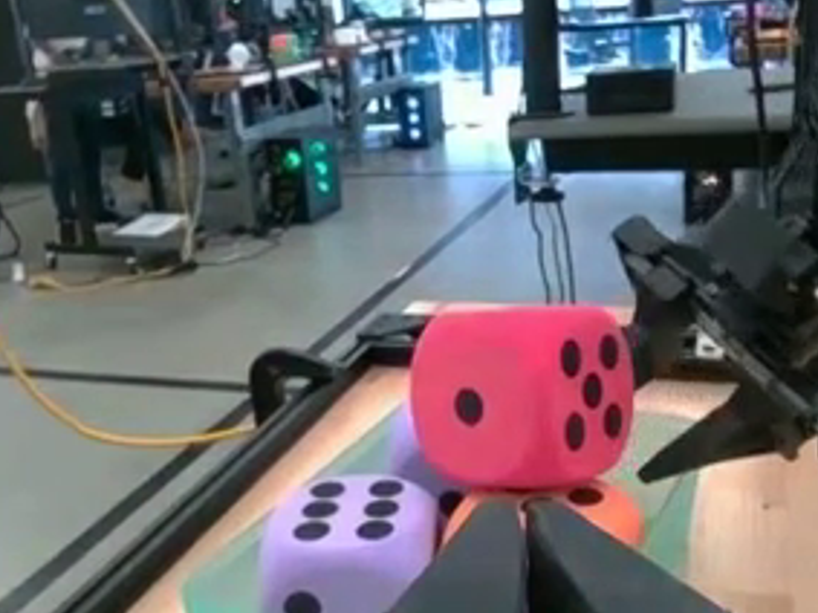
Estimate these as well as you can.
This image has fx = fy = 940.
Left/right direction to push the red die @ column 524, row 386 to the dice @ column 351, row 533: left.
The dice @ column 351, row 533 is the target; the vertical direction the red die @ column 524, row 386 needs to travel in the image is down.
